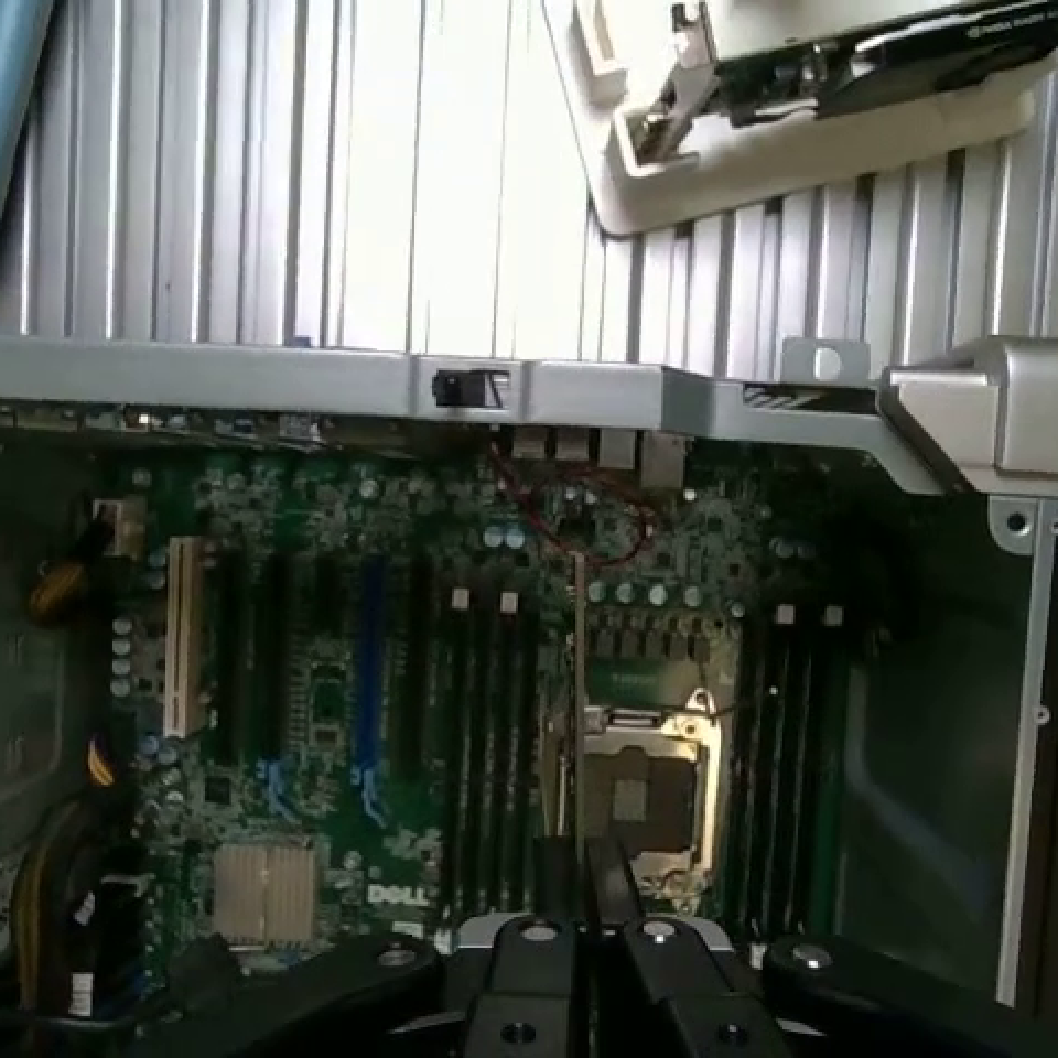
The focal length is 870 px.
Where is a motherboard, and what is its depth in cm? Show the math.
Position in the image: (402, 662)
Edge pixels: (116, 716), (831, 668)
Size in pixels = √((831 - 116)² + (716 - 668)²) = 717 px
Physical size ≈ 31.6 cm
Depth = focal length × physical size / size in pixels = 870 × 31.6 / 717 = 38.3 cm
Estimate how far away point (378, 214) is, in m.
0.39
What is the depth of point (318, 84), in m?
0.39
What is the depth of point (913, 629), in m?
0.32
